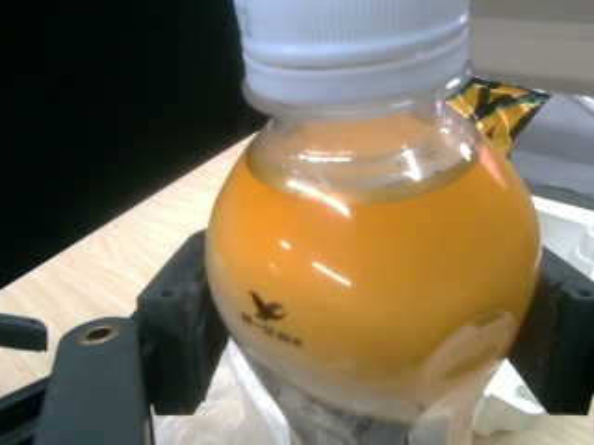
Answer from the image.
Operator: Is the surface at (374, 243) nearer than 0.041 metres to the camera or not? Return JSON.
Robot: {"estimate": false}
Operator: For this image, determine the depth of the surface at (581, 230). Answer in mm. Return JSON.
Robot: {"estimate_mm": 329}
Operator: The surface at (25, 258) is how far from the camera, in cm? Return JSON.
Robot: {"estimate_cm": 111.4}
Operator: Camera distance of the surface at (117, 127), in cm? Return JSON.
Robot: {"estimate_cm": 119.4}
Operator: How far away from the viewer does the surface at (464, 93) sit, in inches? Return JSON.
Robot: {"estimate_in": 12.0}
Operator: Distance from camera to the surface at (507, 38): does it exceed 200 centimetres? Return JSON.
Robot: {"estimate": false}
